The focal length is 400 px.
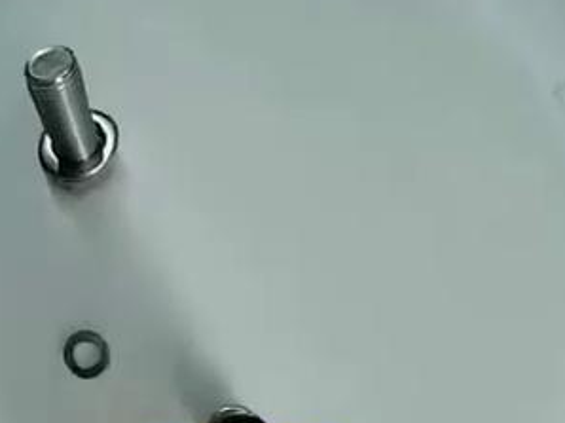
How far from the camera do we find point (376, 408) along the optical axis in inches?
6.11

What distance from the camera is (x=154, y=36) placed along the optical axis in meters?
0.21

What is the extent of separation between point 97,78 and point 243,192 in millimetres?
102

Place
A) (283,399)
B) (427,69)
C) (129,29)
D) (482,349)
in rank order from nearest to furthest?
1. (283,399)
2. (482,349)
3. (129,29)
4. (427,69)

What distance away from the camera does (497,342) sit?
183 mm

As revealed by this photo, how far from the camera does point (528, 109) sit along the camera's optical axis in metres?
0.28

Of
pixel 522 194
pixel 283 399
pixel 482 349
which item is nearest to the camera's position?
pixel 283 399

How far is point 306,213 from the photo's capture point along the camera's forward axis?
18.4 centimetres

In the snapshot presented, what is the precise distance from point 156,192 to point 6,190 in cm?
7.3

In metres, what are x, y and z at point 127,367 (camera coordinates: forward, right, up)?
(0.138, -0.059, -0.060)

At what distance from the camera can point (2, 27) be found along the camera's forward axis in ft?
0.63

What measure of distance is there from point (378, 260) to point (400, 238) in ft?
0.06

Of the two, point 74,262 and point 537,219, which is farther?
point 537,219

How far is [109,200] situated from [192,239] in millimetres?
42

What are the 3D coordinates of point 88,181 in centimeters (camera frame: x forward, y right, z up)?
(16.4, -8.6, 1.5)

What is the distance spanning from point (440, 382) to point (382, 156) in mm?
118

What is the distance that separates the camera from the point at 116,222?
160 mm

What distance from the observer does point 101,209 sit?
0.16m

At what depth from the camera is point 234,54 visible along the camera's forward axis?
0.706 ft

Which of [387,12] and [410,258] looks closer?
[410,258]

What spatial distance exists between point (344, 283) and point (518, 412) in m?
0.13

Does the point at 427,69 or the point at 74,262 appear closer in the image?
the point at 74,262

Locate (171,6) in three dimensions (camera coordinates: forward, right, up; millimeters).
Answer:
(223, -65, 132)
